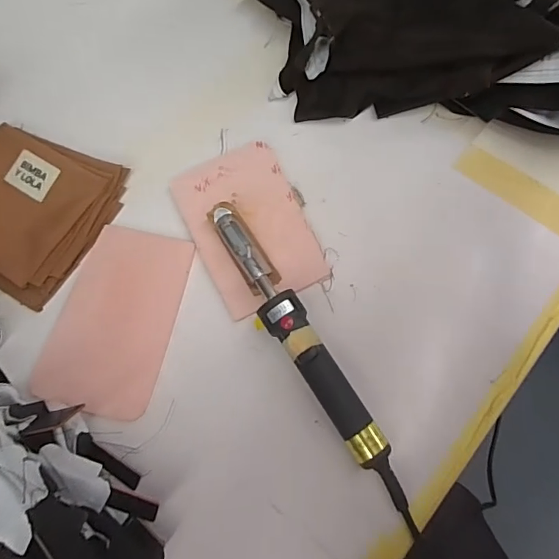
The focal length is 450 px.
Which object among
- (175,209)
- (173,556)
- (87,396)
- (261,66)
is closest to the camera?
(173,556)

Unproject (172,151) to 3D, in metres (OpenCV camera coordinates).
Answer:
(-0.119, -0.148, 0.518)

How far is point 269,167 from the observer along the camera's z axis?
0.48m

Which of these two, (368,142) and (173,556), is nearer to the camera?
(173,556)

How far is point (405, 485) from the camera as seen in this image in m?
0.38

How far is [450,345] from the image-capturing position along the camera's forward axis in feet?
1.36

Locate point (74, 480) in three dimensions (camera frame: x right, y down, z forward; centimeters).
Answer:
(-15.0, 14.8, 36.2)

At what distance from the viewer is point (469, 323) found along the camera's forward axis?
1.360 ft

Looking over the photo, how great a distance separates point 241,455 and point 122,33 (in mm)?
537

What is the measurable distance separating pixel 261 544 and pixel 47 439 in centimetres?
19.4

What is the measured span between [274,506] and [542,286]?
1.035 ft

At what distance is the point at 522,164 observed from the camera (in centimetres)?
45.6

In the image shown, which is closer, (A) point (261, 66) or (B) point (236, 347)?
(B) point (236, 347)

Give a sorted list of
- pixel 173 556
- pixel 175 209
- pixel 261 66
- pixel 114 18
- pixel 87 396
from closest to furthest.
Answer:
pixel 173 556, pixel 87 396, pixel 175 209, pixel 261 66, pixel 114 18

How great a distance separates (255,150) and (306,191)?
7.7 cm

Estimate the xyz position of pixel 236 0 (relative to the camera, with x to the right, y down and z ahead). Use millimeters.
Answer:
(-54, -375, 585)

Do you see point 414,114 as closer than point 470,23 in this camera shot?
No

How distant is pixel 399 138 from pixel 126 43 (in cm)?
37.5

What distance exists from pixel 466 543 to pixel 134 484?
413mm

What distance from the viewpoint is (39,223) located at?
49.9 cm

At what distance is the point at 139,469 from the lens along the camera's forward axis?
1.366ft

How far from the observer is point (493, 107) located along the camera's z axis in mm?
457

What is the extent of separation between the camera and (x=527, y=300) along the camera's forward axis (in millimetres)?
415
